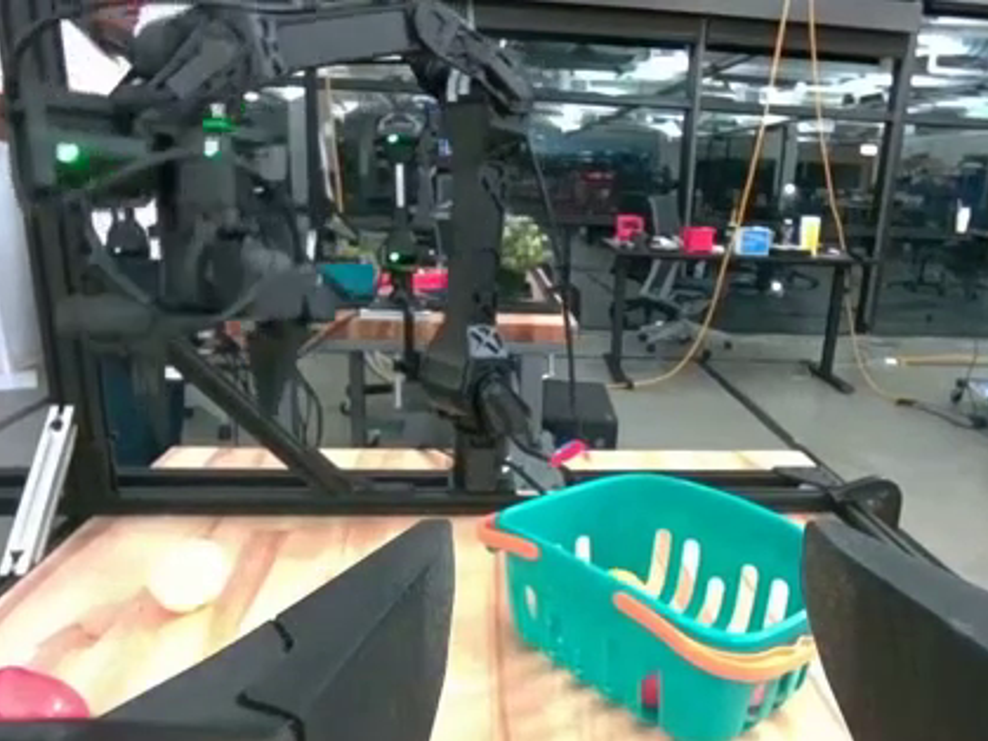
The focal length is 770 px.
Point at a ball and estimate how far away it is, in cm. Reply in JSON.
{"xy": [189, 574], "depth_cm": 56.1}
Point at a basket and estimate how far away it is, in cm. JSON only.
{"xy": [651, 562], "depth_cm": 63.0}
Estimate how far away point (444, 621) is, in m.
0.096
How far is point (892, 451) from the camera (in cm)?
364.9
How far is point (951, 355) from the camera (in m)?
5.240
